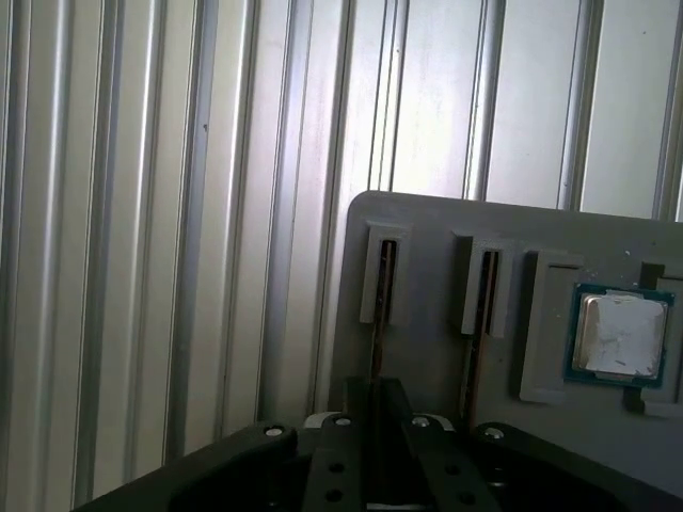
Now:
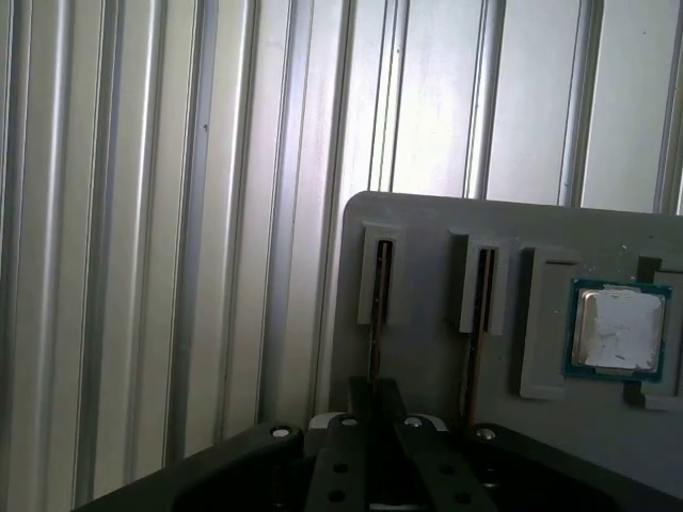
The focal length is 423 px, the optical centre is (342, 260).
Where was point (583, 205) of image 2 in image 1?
[583, 206]
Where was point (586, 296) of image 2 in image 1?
[588, 300]
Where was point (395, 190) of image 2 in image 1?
[396, 189]
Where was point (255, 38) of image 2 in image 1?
[257, 33]
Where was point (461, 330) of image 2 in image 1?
[463, 331]
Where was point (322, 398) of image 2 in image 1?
[322, 397]
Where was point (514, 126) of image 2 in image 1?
[519, 126]
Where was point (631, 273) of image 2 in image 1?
[634, 279]
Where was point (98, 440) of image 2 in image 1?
[97, 434]
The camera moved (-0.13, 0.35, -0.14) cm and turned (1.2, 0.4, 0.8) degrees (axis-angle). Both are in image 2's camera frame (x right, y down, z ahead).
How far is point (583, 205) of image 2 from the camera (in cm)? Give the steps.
Match in image 1: (583, 206)
Lens distortion: small
Without the rotation = (583, 206) rotated by (-1.2, -0.4, -0.8) degrees = (578, 212)
Parallax in y = 212 - 205 = 7 px, too small to triangulate
Depth ≈ 17.2 cm
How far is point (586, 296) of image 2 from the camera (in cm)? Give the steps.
Match in image 1: (588, 300)
Lens distortion: small
Without the rotation = (588, 300) rotated by (-1.2, -0.4, -0.8) degrees = (585, 305)
Parallax in y = 305 - 296 = 9 px, too small to triangulate
Depth ≈ 15.6 cm
